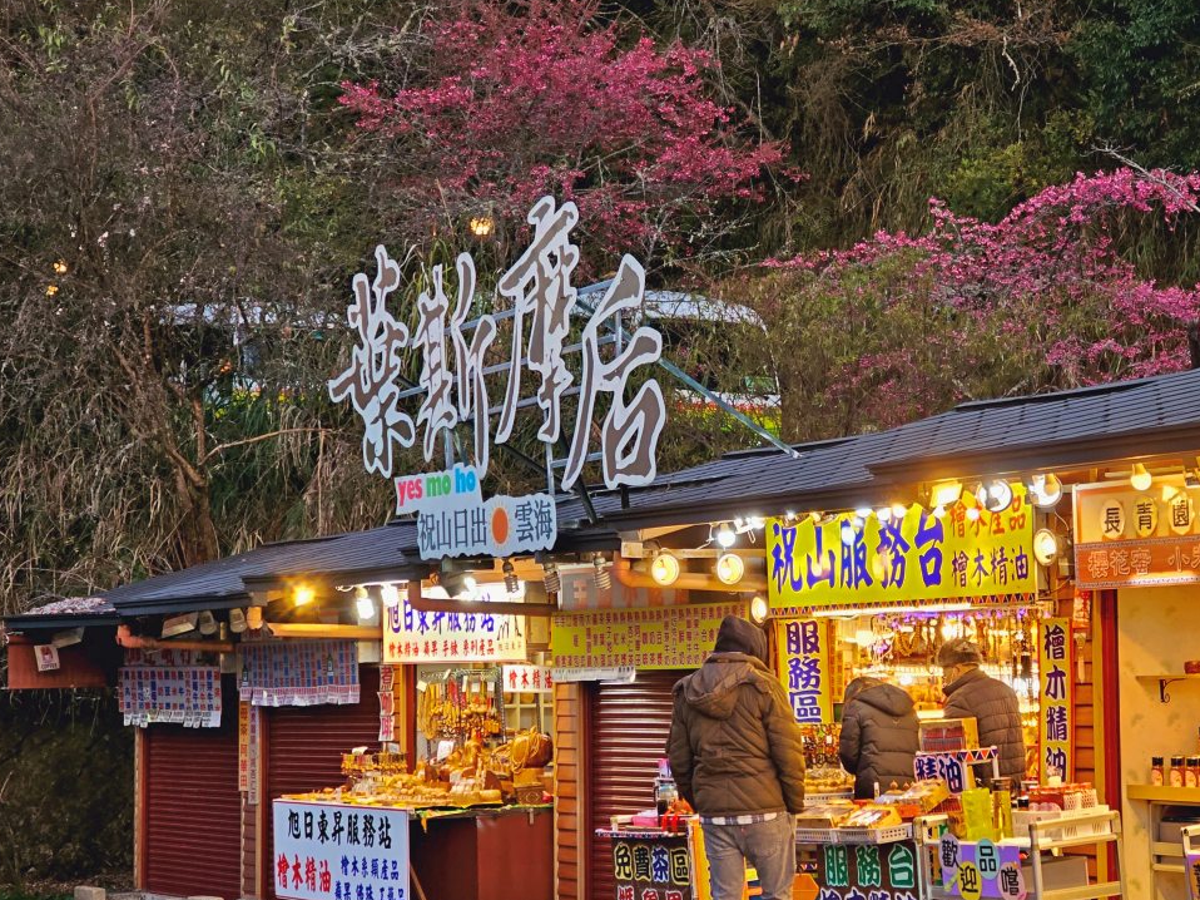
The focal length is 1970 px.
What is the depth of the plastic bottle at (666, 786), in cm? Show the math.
Endpoints: (661, 758), (669, 812)
Physical size ~ 37.2 cm
Apparent size = sqrt((669 - 661)**2 + (812 - 758)**2) = 55 px
Distance from the camera = focal length * physical size / apparent size = 1970 * 37.2 / 55 = 1332.4 cm
